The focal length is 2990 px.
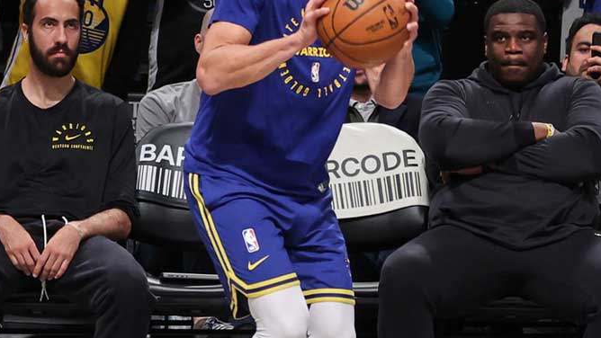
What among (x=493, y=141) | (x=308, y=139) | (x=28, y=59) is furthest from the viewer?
(x=28, y=59)

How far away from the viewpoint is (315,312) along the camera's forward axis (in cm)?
1045

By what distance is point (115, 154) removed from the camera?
43.5 feet

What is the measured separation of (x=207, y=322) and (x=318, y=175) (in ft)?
9.47

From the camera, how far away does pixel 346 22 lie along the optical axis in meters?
9.68

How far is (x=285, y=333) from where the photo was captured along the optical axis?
10.1 metres

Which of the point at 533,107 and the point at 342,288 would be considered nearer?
the point at 342,288

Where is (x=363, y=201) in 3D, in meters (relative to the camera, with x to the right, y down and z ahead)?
(0.28, 0.15, 13.53)

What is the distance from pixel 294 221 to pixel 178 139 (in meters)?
3.42

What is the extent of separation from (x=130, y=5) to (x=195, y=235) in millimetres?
3313

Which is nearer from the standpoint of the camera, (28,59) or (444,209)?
(444,209)

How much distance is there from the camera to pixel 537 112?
1312 cm

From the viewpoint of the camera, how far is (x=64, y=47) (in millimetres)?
13419

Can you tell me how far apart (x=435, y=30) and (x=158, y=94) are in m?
1.61

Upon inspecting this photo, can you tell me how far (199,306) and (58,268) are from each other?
670 mm

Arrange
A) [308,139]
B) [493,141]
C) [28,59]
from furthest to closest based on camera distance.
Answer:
1. [28,59]
2. [493,141]
3. [308,139]

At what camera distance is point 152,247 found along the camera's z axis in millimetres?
14268

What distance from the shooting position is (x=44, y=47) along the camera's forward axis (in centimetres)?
1339

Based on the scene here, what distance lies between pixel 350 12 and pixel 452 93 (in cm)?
354

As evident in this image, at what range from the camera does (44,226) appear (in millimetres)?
12717

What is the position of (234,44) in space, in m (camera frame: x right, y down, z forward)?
(-0.22, -0.42, 10.04)

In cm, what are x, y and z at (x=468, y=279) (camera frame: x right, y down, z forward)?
(68, 45, 1214)

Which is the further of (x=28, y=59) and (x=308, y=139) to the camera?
(x=28, y=59)
